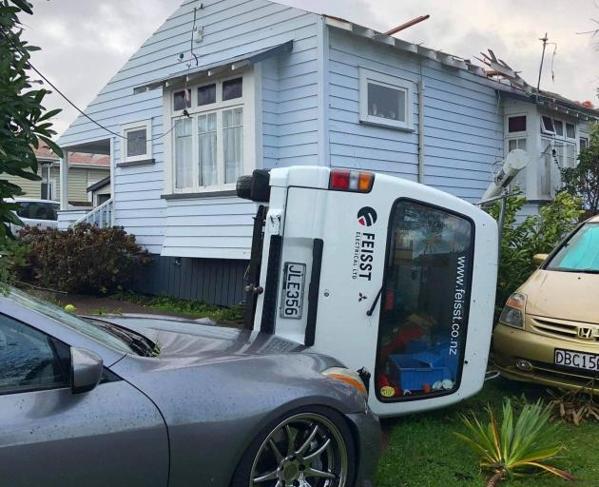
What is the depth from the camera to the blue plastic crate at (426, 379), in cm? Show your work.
Edges: (400, 380), (450, 378)
Real span across the view ~ 36.6 cm
Span in pixels = sqrt((450 - 400)**2 + (380 - 378)**2) = 50 px
Focal length ~ 630 px
Depth = focal length * real span / span in pixels = 630 * 36.6 / 50 = 461.2 cm
